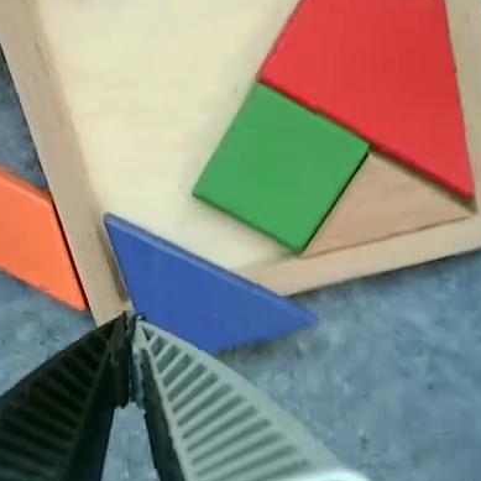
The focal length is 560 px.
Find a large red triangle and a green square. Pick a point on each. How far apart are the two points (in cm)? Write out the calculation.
Large red triangle: pixel (381, 52), depth ≈ 14.3 cm
Green square: pixel (283, 167), depth ≈ 15.1 cm
Offset across the image ≈ 3.6 cm
Depth offset = 15.1 − 14.3 = 0.8 cm
Distance = √(offset across the image² + depth offset²) = √(3.6² + 0.8²) = 3.7 cm
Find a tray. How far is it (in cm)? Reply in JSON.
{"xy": [51, 126], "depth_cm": 15.2}
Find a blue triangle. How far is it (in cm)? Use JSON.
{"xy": [202, 296], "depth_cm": 16.2}
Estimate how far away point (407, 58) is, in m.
0.14
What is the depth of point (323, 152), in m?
0.15
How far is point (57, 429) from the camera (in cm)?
9.3
